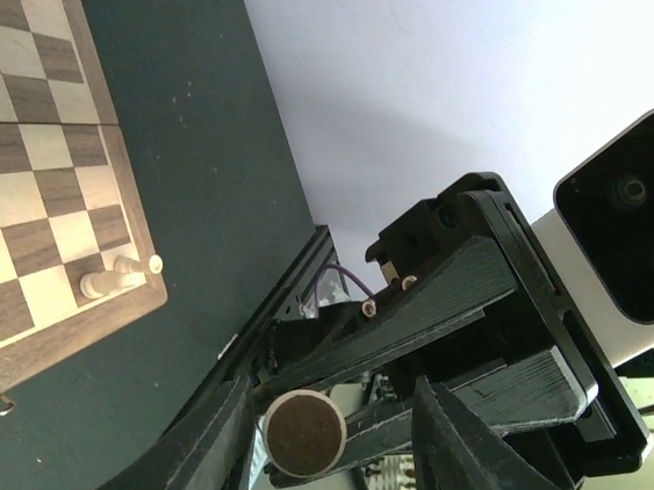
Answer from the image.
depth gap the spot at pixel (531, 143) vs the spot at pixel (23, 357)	422mm
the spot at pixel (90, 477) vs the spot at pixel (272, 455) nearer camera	The spot at pixel (272, 455)
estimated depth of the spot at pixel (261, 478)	493mm
